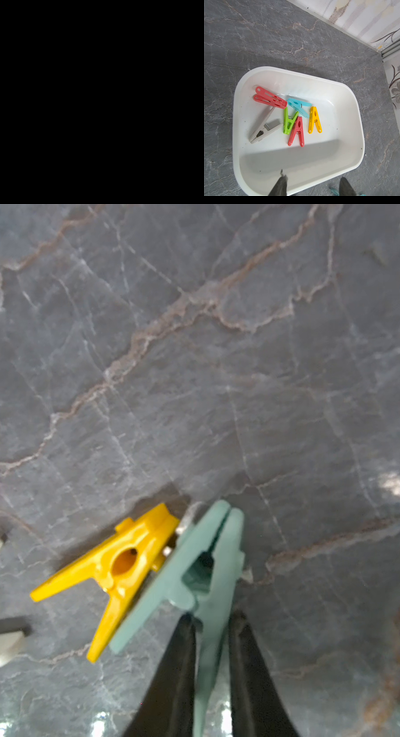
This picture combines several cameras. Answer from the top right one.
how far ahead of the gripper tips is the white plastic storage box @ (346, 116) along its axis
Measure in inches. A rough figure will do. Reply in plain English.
Ignoring sideways offset, the white plastic storage box @ (346, 116) is ahead of the fingertips along the tool axis by 7 in.

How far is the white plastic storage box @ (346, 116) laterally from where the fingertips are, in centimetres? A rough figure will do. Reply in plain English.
The side-to-side move that centers the gripper on the white plastic storage box @ (346, 116) is 8 cm right.

